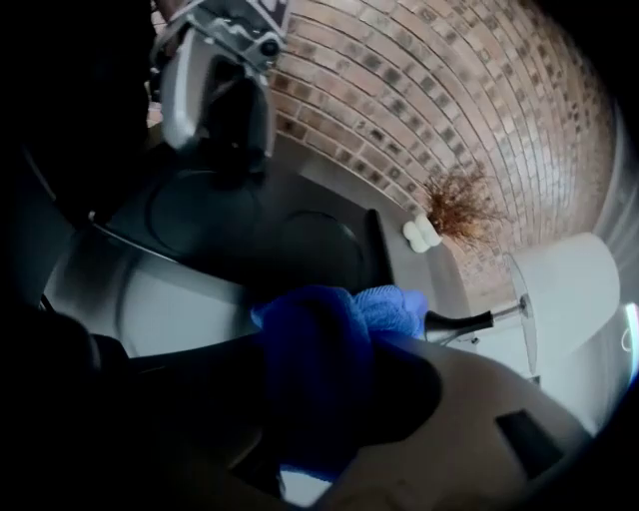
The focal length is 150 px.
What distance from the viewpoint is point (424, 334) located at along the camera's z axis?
25.7 cm

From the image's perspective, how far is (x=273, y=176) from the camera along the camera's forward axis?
14.1cm

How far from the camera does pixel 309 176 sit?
12.15 inches

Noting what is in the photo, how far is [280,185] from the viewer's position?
141mm

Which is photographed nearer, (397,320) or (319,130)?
(397,320)

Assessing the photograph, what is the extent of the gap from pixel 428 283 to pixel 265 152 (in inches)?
18.03

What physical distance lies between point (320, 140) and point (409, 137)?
30.5 cm

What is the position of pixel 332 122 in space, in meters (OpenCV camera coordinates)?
(0.040, -0.424, 0.397)

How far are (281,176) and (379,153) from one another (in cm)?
48.5

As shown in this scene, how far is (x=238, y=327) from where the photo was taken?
132mm

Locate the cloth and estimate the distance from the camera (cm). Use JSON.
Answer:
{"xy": [384, 303], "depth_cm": 10.0}

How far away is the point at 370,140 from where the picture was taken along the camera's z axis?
42.6cm

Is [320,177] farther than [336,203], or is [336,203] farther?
[320,177]

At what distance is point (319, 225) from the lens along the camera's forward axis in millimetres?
142

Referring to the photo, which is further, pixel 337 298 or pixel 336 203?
pixel 336 203

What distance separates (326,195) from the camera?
0.168 m

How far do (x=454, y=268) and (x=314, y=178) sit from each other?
0.735 metres

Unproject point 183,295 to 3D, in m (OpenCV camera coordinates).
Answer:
(-0.137, 0.043, 0.117)
